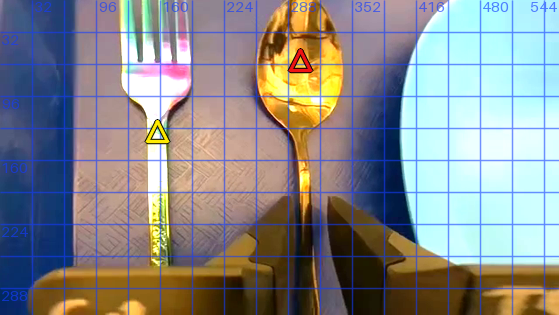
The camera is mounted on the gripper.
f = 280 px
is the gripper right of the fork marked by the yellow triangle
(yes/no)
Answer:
Yes.
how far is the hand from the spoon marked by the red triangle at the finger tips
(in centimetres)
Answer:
6.0 centimeters.
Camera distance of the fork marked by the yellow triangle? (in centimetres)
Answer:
10.1 centimeters.
